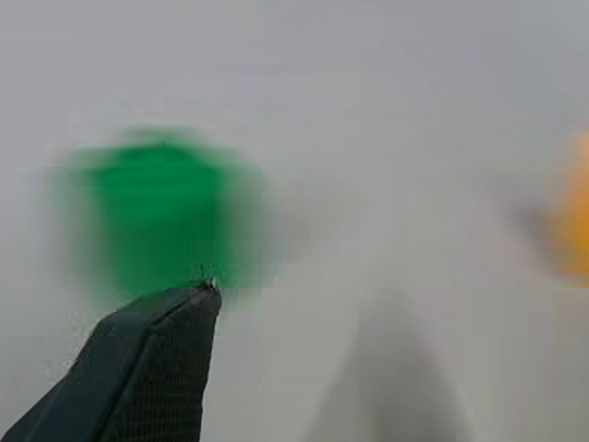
green cube position in the image ... (164, 215)
